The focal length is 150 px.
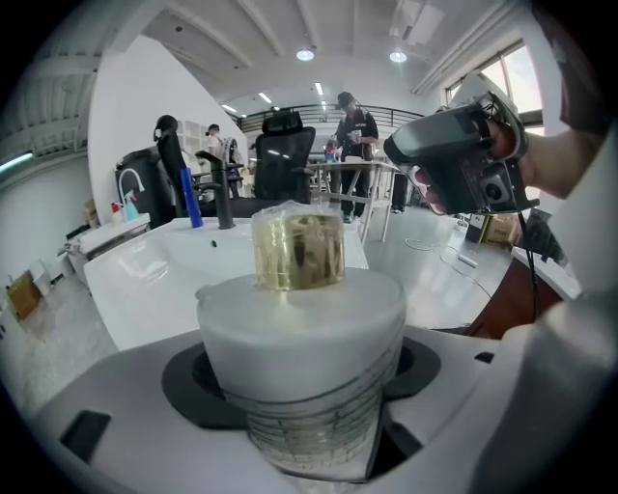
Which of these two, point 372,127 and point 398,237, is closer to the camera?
point 372,127

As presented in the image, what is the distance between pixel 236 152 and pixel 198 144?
1072 mm

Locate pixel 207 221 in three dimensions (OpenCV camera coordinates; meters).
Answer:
(-0.340, -0.089, 0.433)

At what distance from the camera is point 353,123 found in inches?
51.39

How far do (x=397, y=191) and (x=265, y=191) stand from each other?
2.970 meters

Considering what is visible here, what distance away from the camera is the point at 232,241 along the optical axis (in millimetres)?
329

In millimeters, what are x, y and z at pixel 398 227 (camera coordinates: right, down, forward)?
(1382, -308, 1986)

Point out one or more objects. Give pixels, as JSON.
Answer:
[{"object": "white bottle", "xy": [301, 334]}, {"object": "sink counter", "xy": [126, 280]}, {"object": "clear amber cap", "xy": [299, 250]}]

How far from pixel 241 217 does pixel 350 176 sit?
1277 millimetres

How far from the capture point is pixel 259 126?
484.0 centimetres

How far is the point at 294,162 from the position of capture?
1.004 meters

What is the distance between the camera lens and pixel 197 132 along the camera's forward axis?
6.535ft

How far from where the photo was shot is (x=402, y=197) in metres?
2.782

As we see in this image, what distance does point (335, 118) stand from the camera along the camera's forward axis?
170.95 inches

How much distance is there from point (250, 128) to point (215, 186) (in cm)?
705.3

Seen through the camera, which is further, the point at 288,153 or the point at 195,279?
the point at 288,153

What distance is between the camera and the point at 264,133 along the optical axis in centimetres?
101.5

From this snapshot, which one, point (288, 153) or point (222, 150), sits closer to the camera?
point (288, 153)
